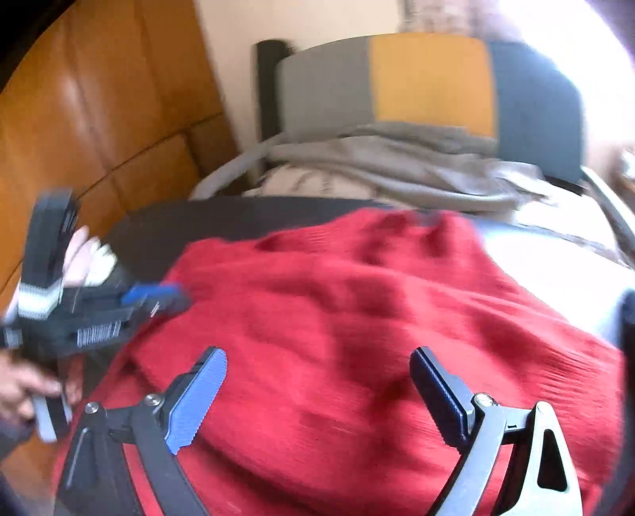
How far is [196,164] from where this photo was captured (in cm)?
103.2

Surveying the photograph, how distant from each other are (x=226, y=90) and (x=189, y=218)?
1170 mm

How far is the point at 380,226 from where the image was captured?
248 millimetres

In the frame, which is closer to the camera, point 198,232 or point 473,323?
point 473,323

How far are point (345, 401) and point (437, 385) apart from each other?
62 mm

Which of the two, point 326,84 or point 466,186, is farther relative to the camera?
point 326,84

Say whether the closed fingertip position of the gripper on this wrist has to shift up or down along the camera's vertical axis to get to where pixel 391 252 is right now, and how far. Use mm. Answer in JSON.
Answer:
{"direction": "up", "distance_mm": 59}

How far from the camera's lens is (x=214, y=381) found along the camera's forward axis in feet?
0.314

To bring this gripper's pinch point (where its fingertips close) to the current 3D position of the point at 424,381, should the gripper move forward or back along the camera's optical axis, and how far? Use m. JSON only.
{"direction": "back", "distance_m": 0.039}

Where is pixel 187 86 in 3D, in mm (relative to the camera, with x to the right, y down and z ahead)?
(-647, -952, 816)

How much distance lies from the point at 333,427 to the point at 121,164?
45.33 inches

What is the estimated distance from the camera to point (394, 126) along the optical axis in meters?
0.561

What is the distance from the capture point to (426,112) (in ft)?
1.845

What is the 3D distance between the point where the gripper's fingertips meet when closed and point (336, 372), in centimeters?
2.7

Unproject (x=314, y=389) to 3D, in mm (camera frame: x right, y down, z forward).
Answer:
(-2, 67, 134)

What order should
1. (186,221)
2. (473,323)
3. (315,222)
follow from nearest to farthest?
(473,323)
(315,222)
(186,221)

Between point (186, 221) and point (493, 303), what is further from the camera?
point (186, 221)

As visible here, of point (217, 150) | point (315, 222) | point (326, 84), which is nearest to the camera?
point (315, 222)

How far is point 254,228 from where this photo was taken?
0.300 metres

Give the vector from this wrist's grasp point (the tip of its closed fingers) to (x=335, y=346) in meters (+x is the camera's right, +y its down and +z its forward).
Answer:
(0.011, 0.008, 0.023)

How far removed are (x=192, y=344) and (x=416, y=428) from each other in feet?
0.525

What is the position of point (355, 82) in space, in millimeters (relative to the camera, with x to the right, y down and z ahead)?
(125, -627, 601)

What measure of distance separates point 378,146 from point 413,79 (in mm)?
305

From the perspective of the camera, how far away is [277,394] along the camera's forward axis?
0.133m

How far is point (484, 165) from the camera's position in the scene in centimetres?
43.3

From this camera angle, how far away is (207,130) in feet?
3.360

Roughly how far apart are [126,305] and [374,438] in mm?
200
